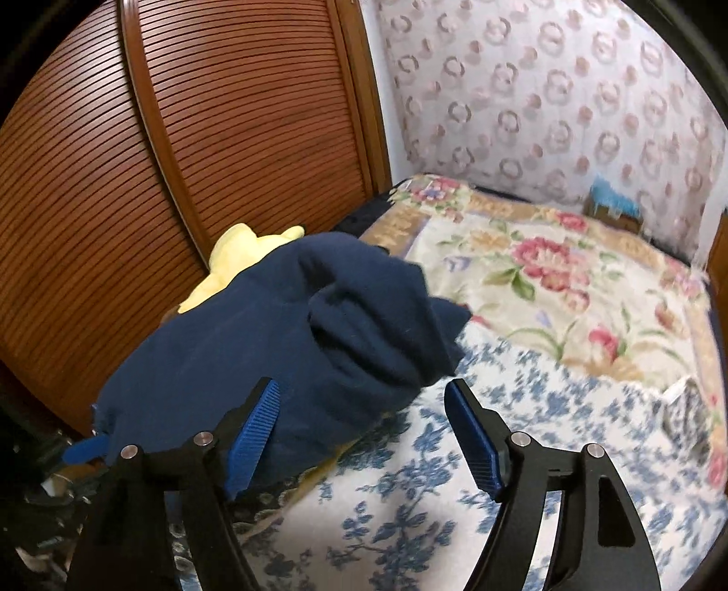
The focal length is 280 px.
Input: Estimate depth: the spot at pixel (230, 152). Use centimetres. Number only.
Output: 60
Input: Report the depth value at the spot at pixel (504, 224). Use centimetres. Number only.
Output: 87
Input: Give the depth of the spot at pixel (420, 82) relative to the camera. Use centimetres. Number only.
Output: 139
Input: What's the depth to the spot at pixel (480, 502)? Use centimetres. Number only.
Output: 16
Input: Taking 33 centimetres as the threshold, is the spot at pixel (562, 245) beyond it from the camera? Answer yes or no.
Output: yes
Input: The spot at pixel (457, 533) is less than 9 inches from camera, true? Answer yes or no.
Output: yes
